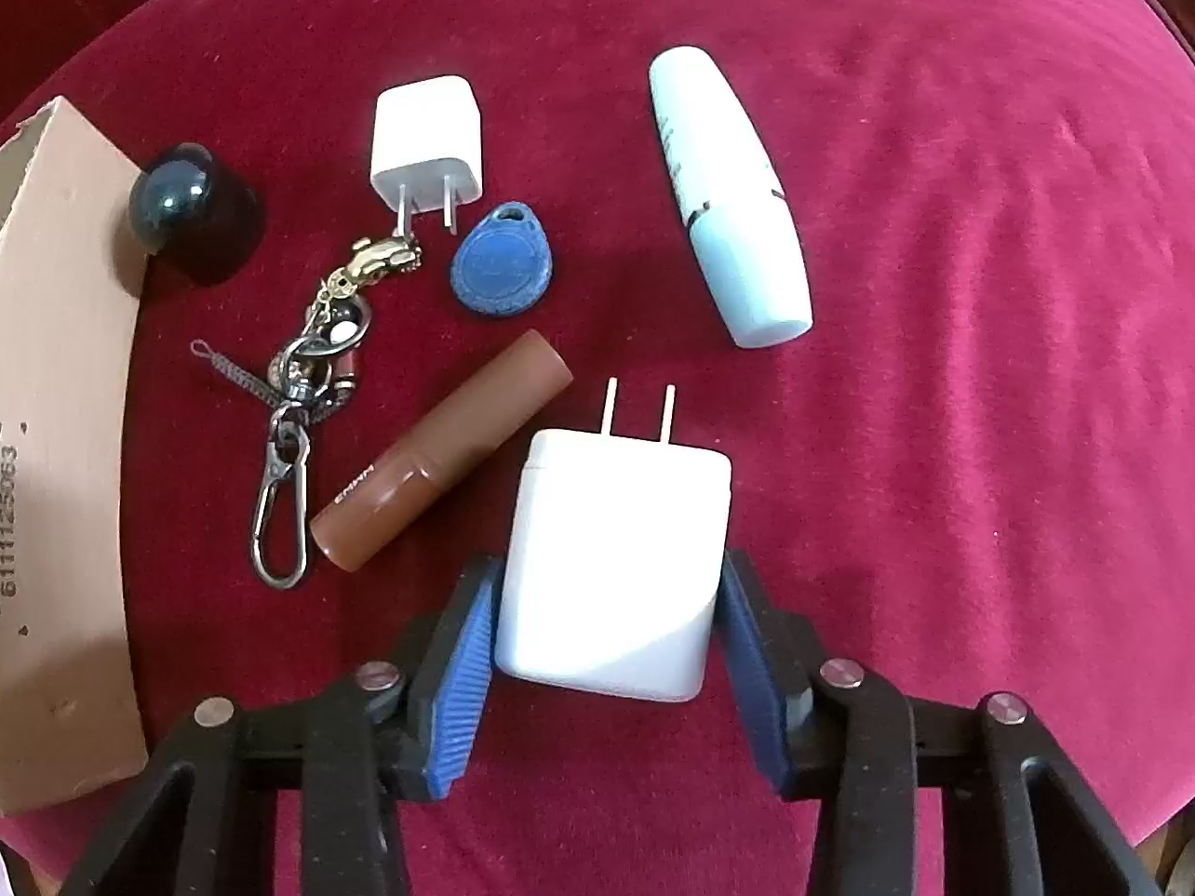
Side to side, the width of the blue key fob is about 0.028 m.
